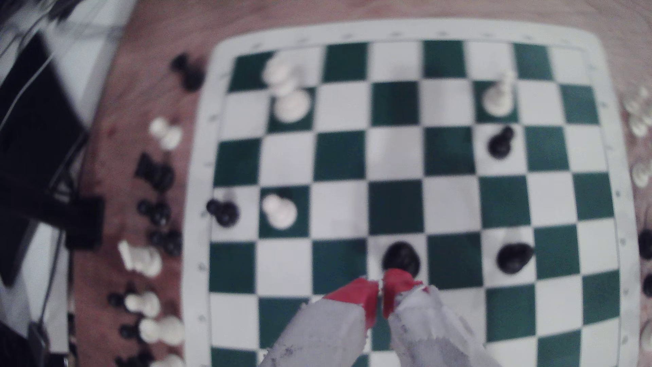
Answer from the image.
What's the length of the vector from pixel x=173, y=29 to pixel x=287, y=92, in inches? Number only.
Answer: 6.1
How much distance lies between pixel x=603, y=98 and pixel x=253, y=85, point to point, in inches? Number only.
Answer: 11.3
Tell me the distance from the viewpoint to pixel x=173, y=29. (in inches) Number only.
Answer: 13.4
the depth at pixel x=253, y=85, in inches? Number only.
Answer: 12.2
